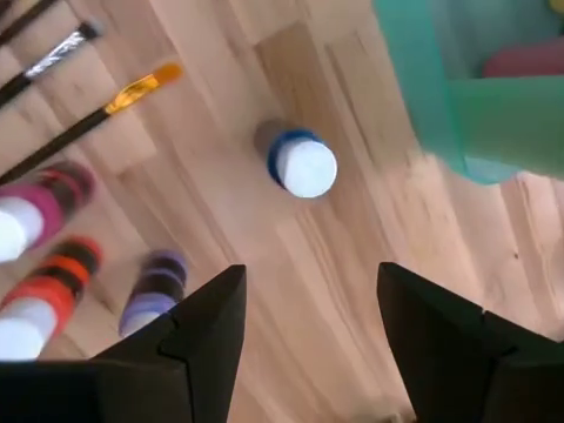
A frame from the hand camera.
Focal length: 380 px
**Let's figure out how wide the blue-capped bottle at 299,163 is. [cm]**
Best guess: 2.9 centimeters.

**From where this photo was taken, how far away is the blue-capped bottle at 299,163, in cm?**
Maybe 17.6 centimeters.

